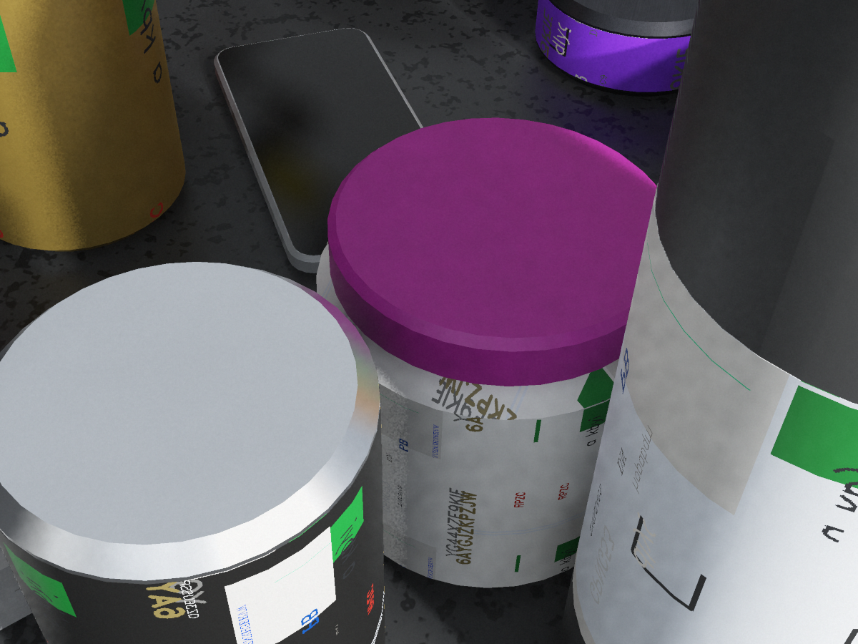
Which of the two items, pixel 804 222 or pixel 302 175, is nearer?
pixel 804 222

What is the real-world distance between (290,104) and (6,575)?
0.228m

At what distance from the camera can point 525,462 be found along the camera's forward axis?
0.245 m

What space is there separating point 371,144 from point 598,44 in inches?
4.11

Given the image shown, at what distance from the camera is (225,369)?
19.6 cm

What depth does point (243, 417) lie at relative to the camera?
188 mm

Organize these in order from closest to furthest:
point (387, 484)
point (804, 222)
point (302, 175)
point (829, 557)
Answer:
point (804, 222)
point (829, 557)
point (387, 484)
point (302, 175)

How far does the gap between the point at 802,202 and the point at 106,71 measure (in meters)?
0.259

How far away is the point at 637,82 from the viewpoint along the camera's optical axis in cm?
44.4

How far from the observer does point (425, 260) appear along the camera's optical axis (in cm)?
23.8

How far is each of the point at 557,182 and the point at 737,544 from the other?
112mm

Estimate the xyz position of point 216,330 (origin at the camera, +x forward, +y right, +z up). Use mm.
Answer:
(203, -40, -2)

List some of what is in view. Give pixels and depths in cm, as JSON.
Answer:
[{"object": "phone", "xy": [310, 124], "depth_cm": 42.1}]

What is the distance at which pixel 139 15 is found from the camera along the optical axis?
33.7 centimetres

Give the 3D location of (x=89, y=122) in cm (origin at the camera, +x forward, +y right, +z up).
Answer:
(34.0, -10.8, 6.3)

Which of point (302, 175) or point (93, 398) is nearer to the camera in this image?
point (93, 398)

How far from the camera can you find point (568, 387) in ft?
0.770

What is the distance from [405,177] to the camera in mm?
259
